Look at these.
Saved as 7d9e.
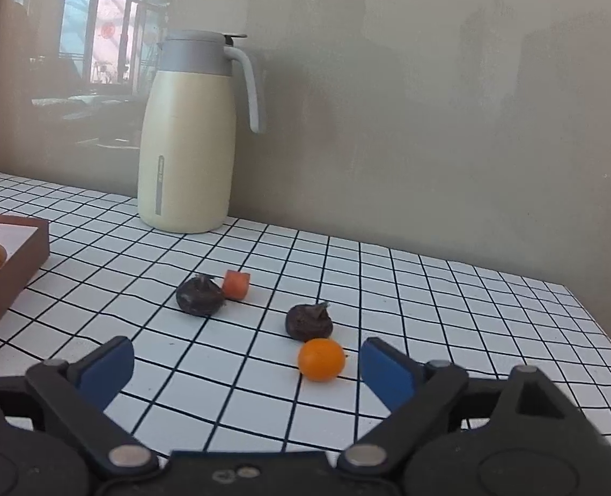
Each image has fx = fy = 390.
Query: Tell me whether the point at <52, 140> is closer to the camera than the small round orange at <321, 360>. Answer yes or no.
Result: No.
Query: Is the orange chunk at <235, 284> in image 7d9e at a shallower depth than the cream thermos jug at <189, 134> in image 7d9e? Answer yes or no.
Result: Yes.
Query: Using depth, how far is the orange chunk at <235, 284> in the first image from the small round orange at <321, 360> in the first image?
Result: About 132 millimeters.
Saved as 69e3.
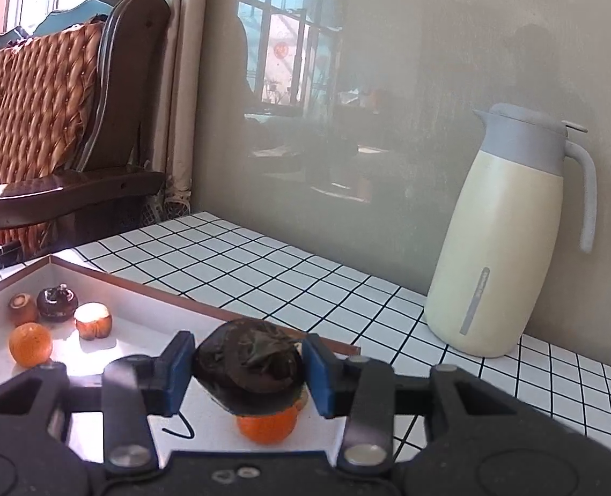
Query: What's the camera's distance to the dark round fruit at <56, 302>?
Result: About 328 millimeters.
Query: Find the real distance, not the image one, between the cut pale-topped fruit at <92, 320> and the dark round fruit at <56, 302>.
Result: About 47 millimeters.
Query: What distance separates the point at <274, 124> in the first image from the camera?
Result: About 594 millimeters.
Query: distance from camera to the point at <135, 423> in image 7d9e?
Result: About 228 millimeters.
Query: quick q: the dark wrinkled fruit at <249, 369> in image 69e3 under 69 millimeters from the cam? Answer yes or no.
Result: No.
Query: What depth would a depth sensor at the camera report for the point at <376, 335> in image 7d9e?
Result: About 386 millimeters.
